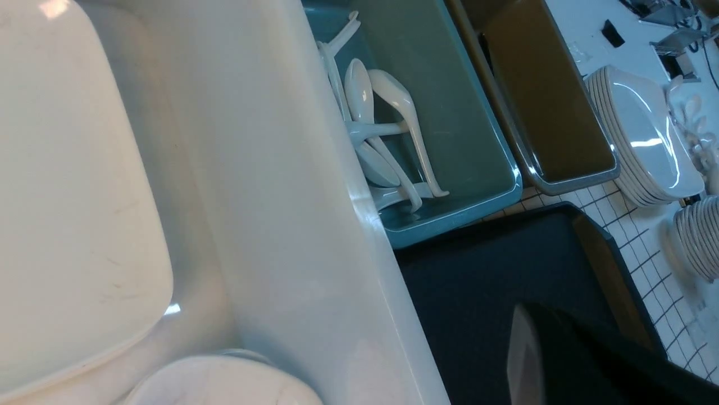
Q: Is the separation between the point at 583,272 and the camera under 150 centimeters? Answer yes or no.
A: yes
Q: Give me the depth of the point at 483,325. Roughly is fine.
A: 52 centimeters
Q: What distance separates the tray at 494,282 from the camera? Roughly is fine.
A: 55 centimeters
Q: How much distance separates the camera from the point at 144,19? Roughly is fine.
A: 39 centimeters
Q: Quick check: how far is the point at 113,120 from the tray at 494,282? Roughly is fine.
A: 40 centimeters
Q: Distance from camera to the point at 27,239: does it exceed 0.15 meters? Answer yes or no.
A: yes
